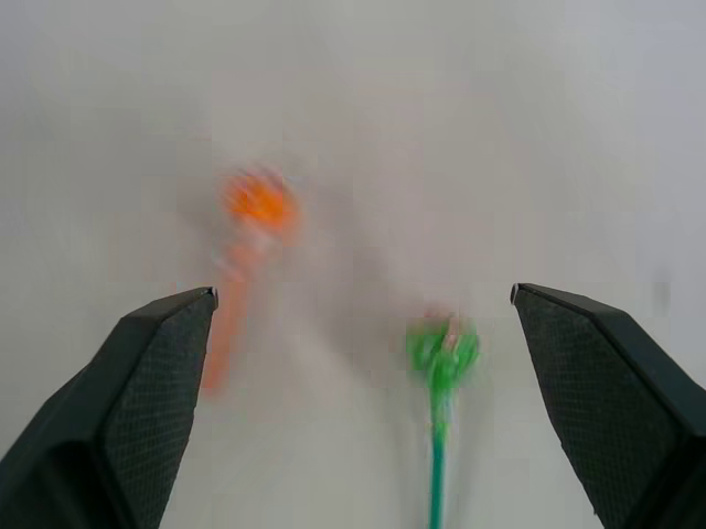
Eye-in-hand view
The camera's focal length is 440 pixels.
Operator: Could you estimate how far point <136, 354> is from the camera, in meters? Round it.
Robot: Approximately 0.07 meters.
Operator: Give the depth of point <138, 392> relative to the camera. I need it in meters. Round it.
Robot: 0.06 meters from the camera.
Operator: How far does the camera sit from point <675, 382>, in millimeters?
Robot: Looks like 61 millimeters.
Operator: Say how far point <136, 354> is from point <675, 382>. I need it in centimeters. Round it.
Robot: Just about 8 centimeters.
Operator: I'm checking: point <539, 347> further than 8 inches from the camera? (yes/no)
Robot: no
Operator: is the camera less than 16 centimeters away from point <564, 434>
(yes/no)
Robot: yes
